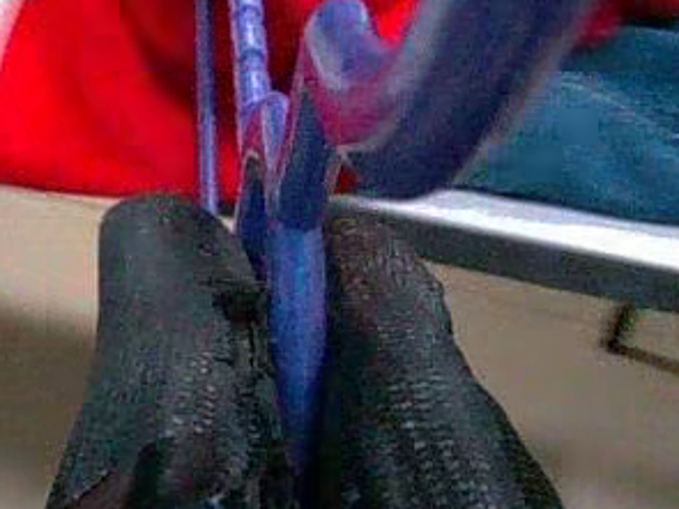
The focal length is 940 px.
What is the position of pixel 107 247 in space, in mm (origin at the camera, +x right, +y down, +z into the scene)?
(-20, 0, 79)

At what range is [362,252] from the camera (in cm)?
8.1

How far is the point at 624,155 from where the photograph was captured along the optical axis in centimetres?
27.4

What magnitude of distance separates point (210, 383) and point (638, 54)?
25.2cm

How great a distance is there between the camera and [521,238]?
0.268m

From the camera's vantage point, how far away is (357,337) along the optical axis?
0.070 meters

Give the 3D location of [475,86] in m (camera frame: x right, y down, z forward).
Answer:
(0.007, -0.009, 0.048)

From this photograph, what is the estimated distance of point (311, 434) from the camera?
0.225 ft

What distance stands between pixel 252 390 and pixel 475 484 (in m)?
0.016

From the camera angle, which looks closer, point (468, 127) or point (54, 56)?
point (468, 127)

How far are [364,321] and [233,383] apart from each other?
0.013 meters

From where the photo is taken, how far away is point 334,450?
6.4cm

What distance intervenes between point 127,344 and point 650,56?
0.252 m

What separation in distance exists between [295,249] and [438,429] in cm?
1.9

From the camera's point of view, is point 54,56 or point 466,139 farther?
point 54,56

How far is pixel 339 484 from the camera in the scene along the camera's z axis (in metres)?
0.063

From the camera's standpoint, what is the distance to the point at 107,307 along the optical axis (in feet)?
0.235

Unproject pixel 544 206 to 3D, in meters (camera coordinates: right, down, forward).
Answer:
(0.057, -0.014, 0.278)

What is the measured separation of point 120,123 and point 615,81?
146 millimetres

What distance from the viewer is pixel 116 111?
0.898 feet
